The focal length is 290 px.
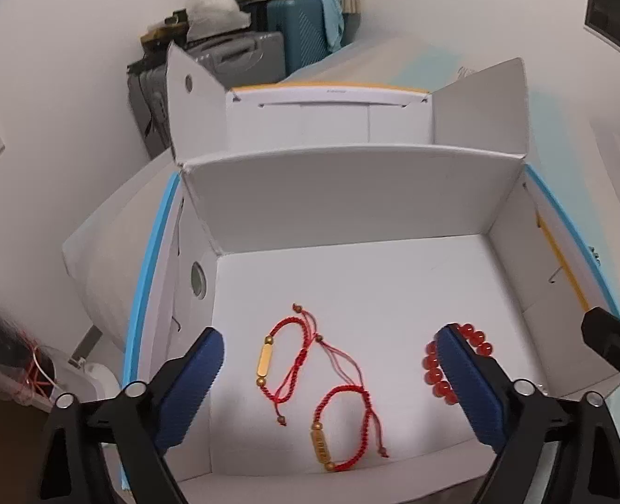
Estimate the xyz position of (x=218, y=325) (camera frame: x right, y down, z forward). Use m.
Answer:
(-0.088, 0.070, 0.258)

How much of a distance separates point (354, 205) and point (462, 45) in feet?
3.745

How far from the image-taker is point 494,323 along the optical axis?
242 millimetres

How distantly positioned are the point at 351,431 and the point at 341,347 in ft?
0.247

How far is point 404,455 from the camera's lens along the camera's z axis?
0.588 feet

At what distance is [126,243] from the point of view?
32.0cm

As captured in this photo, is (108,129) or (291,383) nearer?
(291,383)

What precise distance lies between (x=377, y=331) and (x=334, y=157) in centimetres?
15.7

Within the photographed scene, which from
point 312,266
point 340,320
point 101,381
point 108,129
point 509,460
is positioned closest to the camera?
point 509,460

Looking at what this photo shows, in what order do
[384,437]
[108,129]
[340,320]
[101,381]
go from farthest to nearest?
[101,381] > [108,129] > [340,320] > [384,437]

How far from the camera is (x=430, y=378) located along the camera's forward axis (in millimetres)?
214

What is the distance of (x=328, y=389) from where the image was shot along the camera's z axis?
0.719ft

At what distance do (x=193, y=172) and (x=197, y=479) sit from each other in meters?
0.239

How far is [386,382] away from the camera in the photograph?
0.220 metres

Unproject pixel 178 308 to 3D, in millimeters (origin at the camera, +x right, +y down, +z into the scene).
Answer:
(-98, 41, 195)

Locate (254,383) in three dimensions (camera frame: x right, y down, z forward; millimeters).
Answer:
(-49, 112, 224)

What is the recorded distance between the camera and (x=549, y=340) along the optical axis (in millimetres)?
201

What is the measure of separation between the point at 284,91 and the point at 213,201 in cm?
26.1

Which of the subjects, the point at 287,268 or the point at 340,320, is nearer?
the point at 340,320

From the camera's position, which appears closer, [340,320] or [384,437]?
[384,437]

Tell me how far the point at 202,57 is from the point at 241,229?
0.554 m

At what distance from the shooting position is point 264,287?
0.926 feet

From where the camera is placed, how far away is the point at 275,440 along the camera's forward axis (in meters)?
0.194
